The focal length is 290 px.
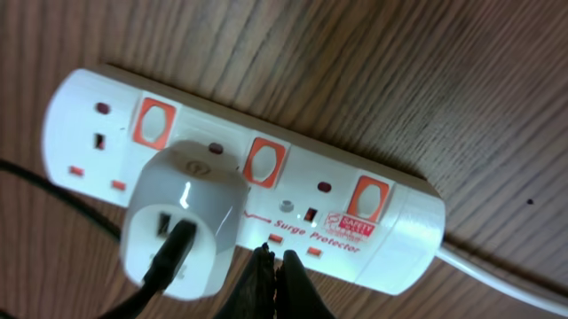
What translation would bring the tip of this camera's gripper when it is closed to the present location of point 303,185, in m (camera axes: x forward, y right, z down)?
(0.045, 0.011, -0.022)

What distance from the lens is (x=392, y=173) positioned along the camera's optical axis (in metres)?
0.150

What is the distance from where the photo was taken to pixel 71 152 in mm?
141

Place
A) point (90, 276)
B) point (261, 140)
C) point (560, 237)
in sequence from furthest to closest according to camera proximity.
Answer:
point (90, 276) > point (560, 237) > point (261, 140)

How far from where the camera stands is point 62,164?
144 millimetres

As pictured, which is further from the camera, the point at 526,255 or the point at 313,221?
the point at 526,255

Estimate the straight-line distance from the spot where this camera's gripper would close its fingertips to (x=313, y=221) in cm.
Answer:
5.4

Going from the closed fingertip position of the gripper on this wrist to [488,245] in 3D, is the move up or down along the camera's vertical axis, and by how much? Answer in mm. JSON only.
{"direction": "down", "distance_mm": 19}

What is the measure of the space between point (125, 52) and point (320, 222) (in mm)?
131

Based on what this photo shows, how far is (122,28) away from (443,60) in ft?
0.507

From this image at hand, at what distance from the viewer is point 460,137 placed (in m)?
0.149

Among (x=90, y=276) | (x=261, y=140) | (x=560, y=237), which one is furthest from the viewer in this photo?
(x=90, y=276)

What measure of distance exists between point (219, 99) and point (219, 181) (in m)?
0.054

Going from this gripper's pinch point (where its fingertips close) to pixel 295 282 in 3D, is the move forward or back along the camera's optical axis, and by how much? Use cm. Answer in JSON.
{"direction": "back", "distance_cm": 2.5}

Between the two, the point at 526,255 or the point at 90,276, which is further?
the point at 90,276

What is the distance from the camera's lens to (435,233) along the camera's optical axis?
5.71 inches

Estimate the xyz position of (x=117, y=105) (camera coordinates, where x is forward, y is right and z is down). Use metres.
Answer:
(0.130, -0.075, -0.024)

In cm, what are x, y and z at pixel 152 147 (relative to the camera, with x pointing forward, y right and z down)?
(13.6, -6.1, -0.5)

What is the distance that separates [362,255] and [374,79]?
92 mm

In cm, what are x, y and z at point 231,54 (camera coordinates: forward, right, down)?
(14.0, -2.5, -5.1)

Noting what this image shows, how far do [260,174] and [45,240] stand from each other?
0.179 m

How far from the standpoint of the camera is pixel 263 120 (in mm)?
153

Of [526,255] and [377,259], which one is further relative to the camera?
[526,255]

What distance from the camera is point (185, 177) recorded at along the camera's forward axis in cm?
10.9

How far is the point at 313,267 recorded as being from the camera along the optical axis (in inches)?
6.38

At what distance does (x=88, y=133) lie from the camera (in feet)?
0.443

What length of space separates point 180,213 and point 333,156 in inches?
2.93
